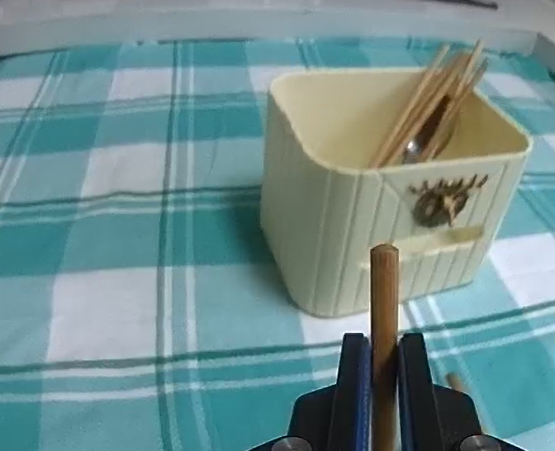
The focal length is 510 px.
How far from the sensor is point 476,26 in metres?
0.724

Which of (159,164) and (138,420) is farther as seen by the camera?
(159,164)

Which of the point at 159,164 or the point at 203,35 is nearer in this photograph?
the point at 159,164

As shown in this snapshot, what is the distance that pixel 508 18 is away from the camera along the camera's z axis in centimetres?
77.4

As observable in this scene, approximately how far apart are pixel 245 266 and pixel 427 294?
0.136 meters

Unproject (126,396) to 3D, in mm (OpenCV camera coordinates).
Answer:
(-95, 102, 291)

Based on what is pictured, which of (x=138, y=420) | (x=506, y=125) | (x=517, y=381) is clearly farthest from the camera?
(x=506, y=125)

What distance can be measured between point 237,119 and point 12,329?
1.036 feet

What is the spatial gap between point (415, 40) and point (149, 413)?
65.8cm

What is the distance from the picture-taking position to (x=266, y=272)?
14.76 inches

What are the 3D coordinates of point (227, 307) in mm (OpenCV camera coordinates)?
(-35, 56, 347)

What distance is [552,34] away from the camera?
0.742 metres

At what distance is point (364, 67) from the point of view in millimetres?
660

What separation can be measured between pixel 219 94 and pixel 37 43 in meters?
0.297

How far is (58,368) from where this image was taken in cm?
30.0

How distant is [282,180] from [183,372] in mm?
137

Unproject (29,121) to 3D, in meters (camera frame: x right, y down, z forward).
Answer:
(-0.282, -0.112, 0.516)

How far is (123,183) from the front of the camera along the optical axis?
1.453 feet

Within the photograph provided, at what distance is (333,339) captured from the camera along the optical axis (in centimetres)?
33.2

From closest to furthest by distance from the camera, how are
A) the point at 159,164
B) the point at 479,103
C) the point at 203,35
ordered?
the point at 479,103
the point at 159,164
the point at 203,35

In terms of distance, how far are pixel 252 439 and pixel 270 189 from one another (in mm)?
172

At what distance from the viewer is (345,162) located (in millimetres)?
413

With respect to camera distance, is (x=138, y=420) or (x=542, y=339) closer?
(x=138, y=420)
